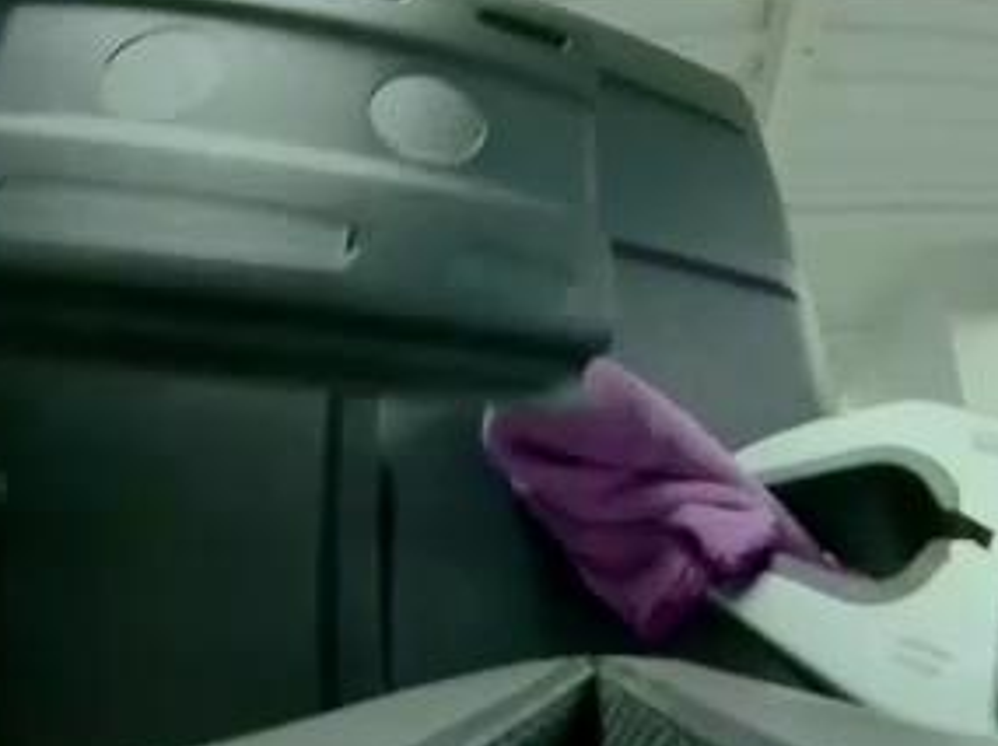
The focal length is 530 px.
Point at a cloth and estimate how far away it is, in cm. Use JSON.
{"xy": [642, 495], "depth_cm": 16.3}
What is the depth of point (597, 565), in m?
0.170
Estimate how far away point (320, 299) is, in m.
0.103
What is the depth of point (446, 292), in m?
0.115
